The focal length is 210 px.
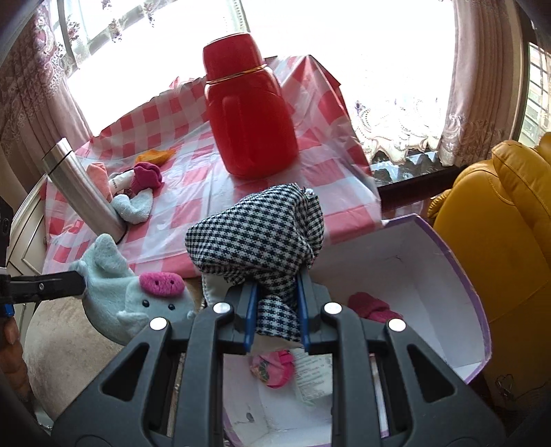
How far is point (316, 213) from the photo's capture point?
0.13 meters

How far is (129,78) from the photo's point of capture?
0.52 m

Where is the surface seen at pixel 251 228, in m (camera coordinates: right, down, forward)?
(-0.014, 0.007, 0.110)

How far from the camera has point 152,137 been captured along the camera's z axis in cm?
61.7

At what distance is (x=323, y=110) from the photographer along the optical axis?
0.33 m

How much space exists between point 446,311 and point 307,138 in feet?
1.27

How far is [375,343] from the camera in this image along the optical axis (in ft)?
0.20

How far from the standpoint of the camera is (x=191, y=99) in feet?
1.93

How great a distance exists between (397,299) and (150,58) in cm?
99.2

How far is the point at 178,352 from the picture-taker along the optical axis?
6.4 cm

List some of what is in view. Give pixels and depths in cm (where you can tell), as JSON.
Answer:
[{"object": "magenta sock", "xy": [374, 306], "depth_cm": 25.2}, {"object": "steel bottle", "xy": [82, 186]}, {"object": "red flask", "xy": [247, 119], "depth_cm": 25.2}, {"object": "houndstooth pouch", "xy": [261, 233], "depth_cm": 10.9}, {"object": "white box", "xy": [431, 275], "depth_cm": 24.3}, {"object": "checked tablecloth", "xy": [193, 203], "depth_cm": 33.4}]

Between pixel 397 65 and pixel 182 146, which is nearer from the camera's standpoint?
pixel 182 146

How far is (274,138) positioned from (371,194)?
0.513 ft

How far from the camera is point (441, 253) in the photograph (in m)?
0.22

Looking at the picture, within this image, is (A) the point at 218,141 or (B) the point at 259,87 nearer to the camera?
(B) the point at 259,87

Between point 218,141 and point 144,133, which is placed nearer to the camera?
point 218,141

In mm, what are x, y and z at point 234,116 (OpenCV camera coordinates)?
(-56, -121, 240)

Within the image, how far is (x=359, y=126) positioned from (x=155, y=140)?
81.9 centimetres
